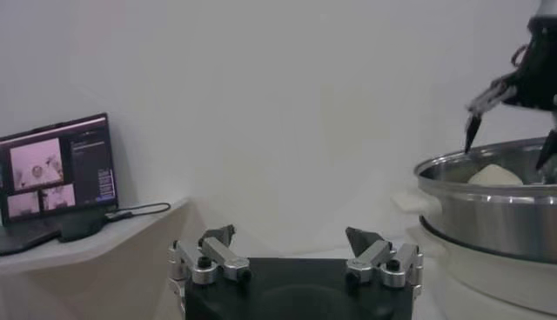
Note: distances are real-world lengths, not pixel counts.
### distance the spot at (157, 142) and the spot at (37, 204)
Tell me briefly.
Close to 37.0 centimeters.

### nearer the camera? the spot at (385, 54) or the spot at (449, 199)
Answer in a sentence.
I'd say the spot at (449, 199).

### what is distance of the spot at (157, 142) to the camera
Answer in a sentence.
I'd estimate 77.1 centimeters.

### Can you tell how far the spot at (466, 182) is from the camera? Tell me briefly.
47.2 centimeters from the camera.

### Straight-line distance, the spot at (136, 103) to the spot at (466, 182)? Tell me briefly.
Roughly 78.3 centimeters.

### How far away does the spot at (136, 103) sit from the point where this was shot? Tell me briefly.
Close to 76.8 centimeters.

